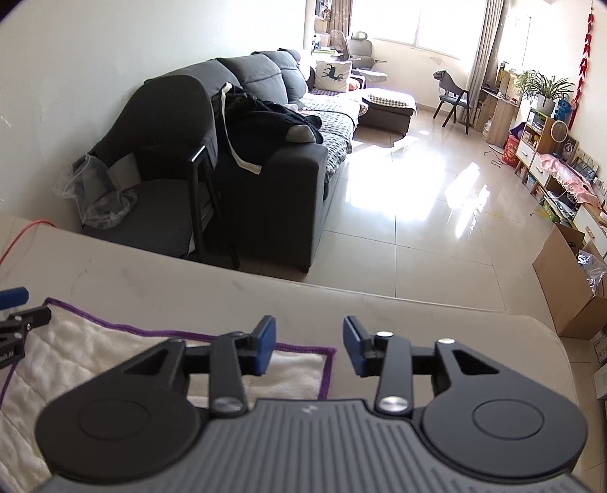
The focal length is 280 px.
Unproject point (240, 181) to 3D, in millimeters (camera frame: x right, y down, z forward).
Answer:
(-246, -246, 918)

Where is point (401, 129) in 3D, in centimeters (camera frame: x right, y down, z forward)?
(93.3, -130.7, 266.6)

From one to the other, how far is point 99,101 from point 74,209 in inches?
16.44

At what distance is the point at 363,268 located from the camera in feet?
4.322

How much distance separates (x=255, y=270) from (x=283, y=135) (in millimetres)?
597

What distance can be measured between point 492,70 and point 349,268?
4378 mm

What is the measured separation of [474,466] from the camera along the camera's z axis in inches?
1.31

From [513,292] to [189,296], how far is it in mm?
1576

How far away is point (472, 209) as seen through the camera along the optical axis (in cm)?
183.0

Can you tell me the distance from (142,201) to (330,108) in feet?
5.392

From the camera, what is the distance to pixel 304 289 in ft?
0.796

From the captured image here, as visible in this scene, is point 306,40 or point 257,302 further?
point 306,40

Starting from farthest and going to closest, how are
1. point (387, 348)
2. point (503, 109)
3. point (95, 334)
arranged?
point (503, 109) > point (95, 334) > point (387, 348)

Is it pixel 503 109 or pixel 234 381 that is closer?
pixel 234 381

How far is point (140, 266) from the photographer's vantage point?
24.9 cm

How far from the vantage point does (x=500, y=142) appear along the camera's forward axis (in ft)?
10.089

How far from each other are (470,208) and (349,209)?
3.180ft

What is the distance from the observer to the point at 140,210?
81.0cm

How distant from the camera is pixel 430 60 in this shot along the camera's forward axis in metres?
3.337

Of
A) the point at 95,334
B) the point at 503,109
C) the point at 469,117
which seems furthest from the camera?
the point at 469,117

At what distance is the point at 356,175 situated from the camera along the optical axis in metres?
2.008

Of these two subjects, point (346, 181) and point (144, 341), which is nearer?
point (144, 341)

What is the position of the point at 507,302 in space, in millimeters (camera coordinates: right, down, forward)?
(1010, 254, 1196)
